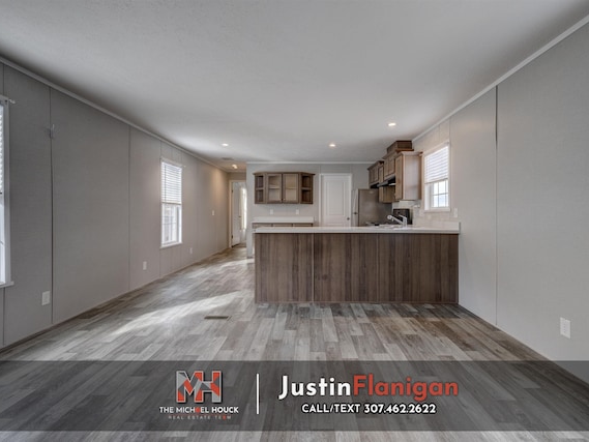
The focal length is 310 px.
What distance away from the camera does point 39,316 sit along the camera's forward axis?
3.05 metres

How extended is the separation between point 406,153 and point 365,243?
1.83 metres

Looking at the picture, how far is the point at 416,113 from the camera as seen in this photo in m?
3.89

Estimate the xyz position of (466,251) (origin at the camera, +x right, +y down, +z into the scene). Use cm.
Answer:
(208, 36, 364)

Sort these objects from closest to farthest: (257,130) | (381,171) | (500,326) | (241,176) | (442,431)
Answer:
(442,431), (500,326), (257,130), (381,171), (241,176)

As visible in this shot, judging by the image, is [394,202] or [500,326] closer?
[500,326]

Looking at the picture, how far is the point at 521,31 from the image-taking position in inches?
83.5

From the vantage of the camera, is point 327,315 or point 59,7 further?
point 327,315

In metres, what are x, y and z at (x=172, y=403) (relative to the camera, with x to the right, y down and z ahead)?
(-0.73, 1.10, 1.90)

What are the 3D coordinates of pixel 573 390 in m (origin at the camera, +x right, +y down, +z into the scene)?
(1.80, 1.09, 1.91)

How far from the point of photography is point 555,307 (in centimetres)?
226

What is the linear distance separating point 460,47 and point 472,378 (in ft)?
8.00

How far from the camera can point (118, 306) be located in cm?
386

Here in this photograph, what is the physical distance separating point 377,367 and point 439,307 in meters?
1.90

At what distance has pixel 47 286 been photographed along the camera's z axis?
3.12 meters

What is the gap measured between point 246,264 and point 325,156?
300 centimetres

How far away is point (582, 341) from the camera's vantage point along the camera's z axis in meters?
2.03

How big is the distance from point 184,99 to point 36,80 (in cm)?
129

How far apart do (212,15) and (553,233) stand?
2889 mm

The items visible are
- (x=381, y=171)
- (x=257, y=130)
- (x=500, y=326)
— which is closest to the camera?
(x=500, y=326)

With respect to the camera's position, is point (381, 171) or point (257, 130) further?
point (381, 171)

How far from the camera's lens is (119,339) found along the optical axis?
9.46 feet

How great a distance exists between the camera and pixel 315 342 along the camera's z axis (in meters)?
2.75
